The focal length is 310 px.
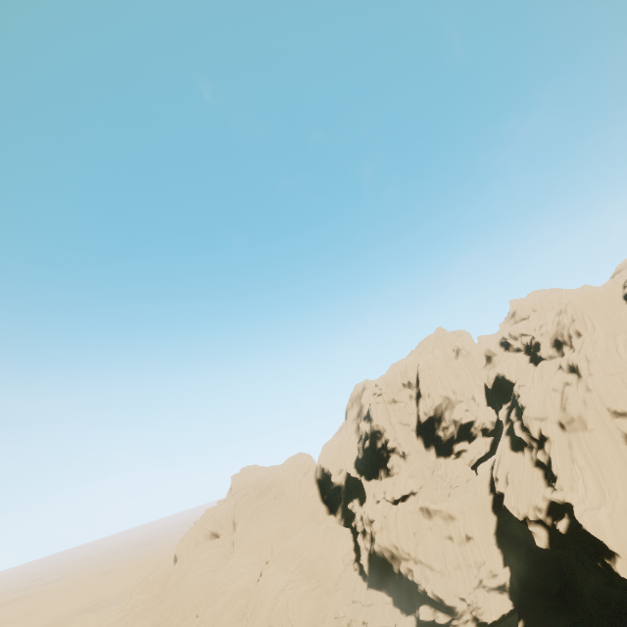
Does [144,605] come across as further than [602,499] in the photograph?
Yes

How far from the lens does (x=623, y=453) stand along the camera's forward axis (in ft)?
113

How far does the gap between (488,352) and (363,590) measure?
49572mm

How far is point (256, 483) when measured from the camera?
259 ft

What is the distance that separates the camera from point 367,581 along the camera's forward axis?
51.6 metres

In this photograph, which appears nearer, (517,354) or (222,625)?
(222,625)

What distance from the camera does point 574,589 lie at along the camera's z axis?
3447cm

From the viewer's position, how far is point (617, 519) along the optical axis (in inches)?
1188

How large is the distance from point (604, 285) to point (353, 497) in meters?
59.5

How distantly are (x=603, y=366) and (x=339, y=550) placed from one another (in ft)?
171

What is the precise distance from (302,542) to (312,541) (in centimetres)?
196

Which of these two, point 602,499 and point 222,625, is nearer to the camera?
point 602,499

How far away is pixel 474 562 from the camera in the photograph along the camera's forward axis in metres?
42.8

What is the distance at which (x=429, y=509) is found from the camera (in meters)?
47.2

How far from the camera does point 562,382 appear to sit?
142 feet

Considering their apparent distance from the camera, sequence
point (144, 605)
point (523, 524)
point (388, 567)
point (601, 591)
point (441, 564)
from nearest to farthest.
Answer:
point (601, 591) → point (523, 524) → point (441, 564) → point (388, 567) → point (144, 605)

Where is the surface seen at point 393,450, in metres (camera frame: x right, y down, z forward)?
(13.91, 23.81, 54.62)

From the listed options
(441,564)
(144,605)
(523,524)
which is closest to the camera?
(523,524)

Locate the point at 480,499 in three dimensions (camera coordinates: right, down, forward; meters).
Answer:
(24.63, 27.37, 46.22)

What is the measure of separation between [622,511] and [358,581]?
40.6 meters

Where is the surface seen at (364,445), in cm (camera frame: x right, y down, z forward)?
(968, 2481, 5903)

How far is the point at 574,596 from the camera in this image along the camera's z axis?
34.6 meters

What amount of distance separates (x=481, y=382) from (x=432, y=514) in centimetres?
2951
